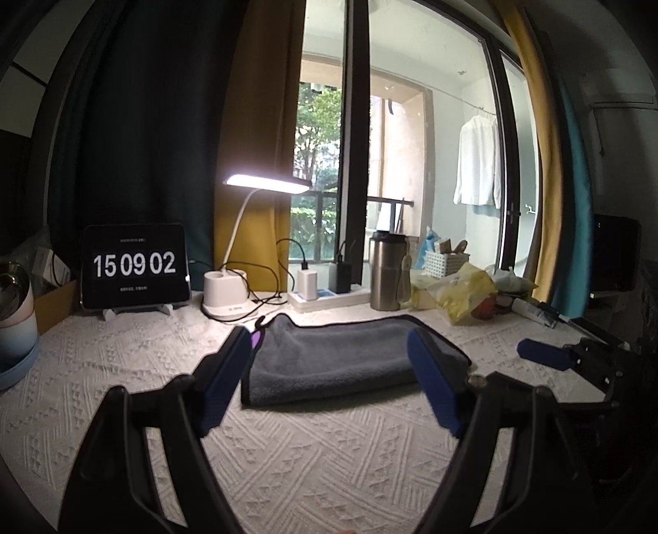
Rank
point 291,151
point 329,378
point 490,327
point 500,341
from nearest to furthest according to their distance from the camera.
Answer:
1. point 329,378
2. point 500,341
3. point 490,327
4. point 291,151

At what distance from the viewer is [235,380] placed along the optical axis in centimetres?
9.1

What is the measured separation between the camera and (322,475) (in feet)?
0.49

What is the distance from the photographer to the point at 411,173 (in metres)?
2.41

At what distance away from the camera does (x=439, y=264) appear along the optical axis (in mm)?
606

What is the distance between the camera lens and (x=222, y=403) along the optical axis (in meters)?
0.08

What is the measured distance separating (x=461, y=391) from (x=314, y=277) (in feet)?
1.45

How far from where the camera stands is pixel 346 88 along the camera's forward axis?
2.123 ft

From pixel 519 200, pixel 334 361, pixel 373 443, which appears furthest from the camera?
pixel 519 200

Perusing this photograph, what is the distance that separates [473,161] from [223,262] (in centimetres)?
198.4

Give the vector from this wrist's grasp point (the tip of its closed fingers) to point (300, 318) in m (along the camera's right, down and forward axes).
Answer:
(-0.052, 0.066, 0.348)

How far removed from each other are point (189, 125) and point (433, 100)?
264.8 centimetres

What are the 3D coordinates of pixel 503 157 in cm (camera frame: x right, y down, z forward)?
(85.2, -52.0, 91.2)

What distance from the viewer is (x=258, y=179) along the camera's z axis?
342 mm

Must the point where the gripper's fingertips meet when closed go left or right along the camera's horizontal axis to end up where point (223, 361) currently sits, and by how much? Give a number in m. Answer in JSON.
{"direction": "left", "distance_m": 0.039}

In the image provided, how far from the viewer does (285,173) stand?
1.634 ft

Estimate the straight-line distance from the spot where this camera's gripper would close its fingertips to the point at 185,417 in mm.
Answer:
86

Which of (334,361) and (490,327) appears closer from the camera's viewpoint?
(334,361)

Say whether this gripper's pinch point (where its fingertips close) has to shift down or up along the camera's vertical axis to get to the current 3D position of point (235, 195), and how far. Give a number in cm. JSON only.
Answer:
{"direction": "up", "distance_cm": 18.0}

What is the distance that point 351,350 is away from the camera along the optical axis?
1.124ft

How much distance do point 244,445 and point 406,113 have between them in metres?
3.05

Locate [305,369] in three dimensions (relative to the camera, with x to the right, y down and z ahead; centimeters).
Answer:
(-2.6, 12.6, 28.9)

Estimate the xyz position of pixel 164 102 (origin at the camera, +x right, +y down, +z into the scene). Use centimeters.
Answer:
(-36.4, -36.7, 38.8)

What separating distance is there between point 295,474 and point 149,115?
676 millimetres

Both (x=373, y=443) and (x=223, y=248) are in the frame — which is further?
(x=223, y=248)

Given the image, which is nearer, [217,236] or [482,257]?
[217,236]

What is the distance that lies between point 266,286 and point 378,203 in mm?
2167
